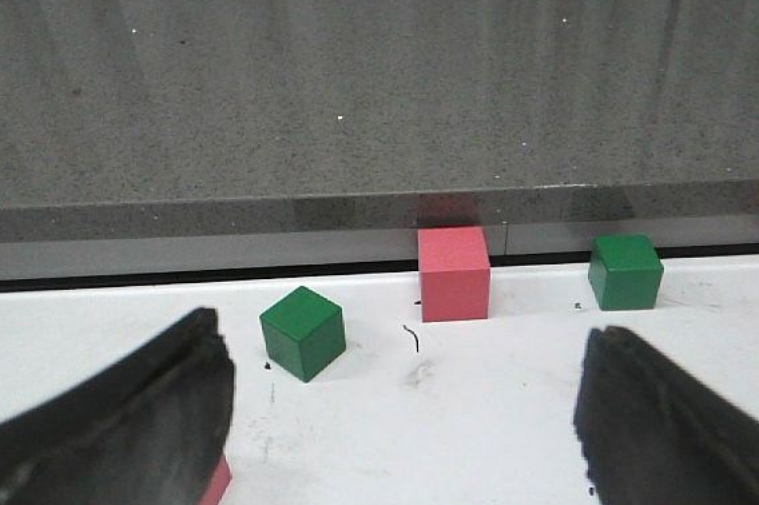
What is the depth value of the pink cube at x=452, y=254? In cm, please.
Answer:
56.5
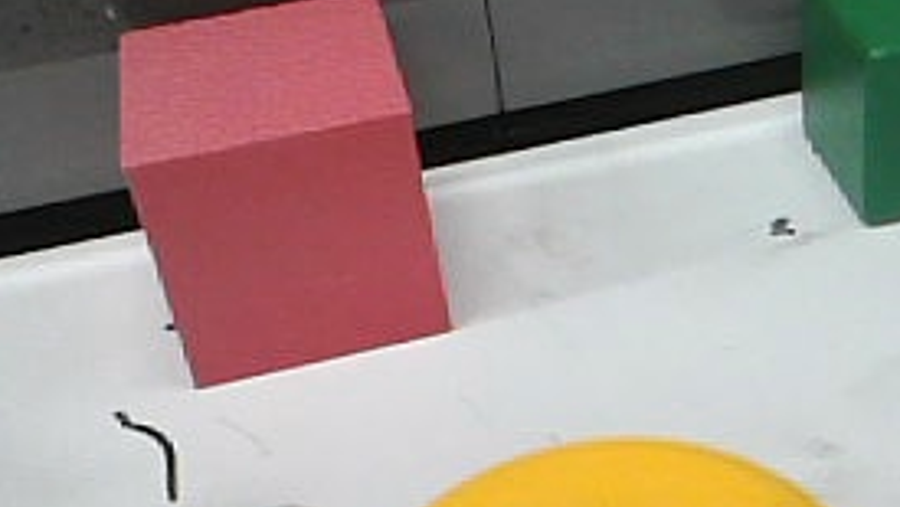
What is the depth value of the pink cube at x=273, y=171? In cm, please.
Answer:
33.1
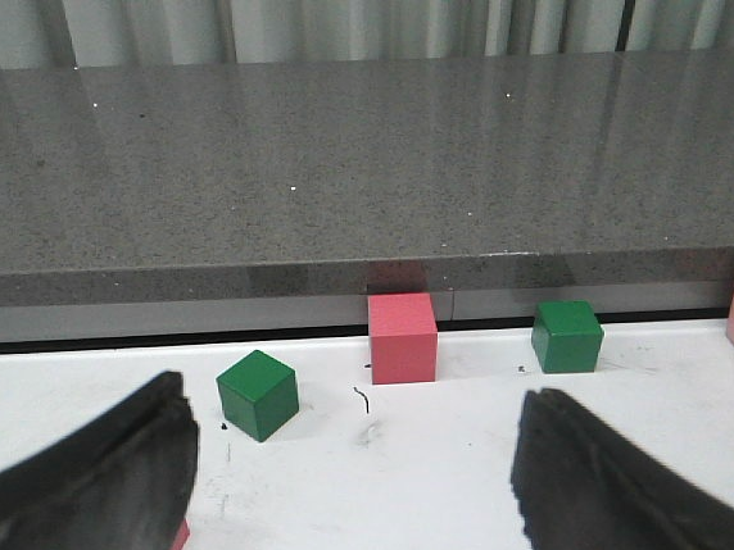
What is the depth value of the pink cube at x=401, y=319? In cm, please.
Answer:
56.5
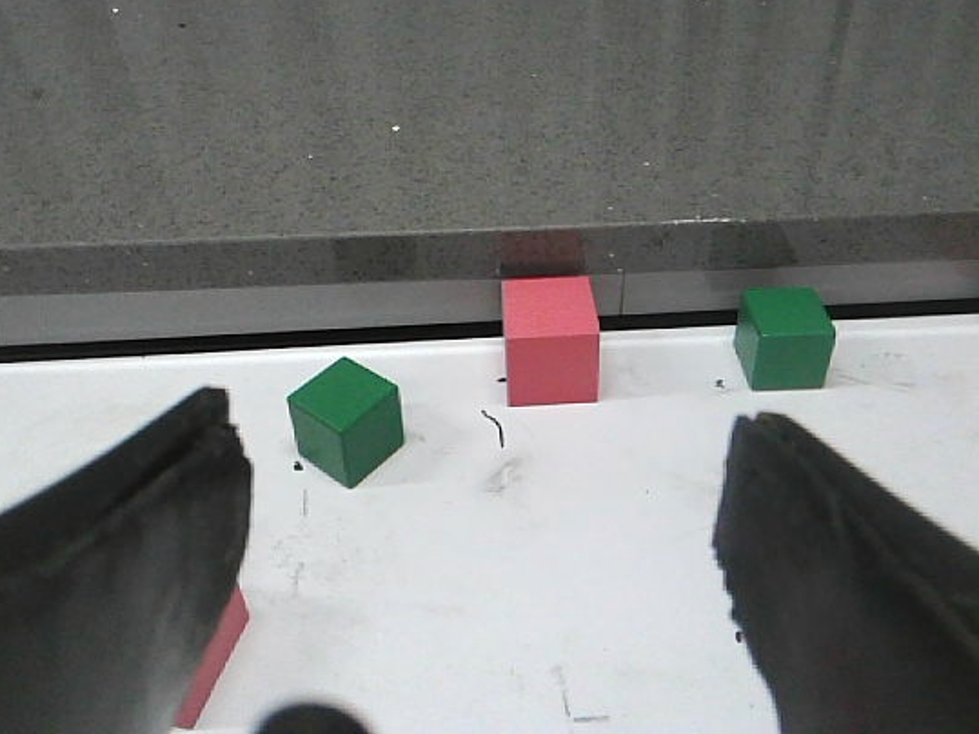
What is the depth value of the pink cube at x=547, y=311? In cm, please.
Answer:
56.7
